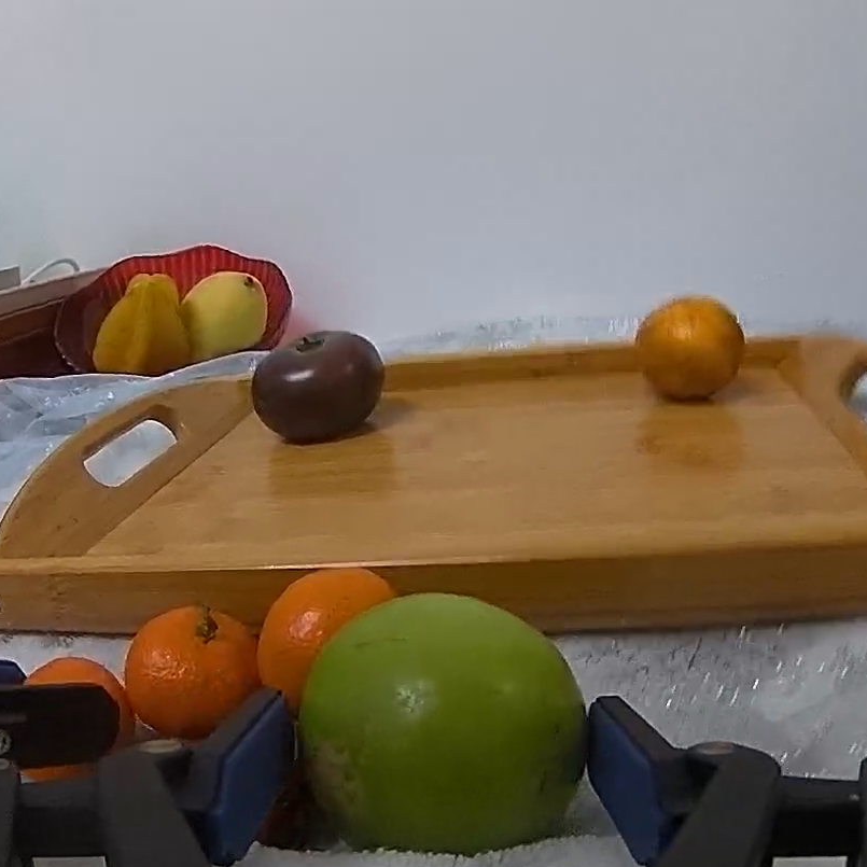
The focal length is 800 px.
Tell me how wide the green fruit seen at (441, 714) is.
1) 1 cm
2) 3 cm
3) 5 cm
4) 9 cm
3) 5 cm
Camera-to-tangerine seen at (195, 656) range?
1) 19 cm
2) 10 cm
1) 19 cm
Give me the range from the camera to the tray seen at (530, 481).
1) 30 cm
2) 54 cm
1) 30 cm
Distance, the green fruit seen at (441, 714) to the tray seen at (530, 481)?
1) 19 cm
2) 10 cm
1) 19 cm
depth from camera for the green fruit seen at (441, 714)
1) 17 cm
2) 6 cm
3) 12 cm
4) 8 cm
3) 12 cm
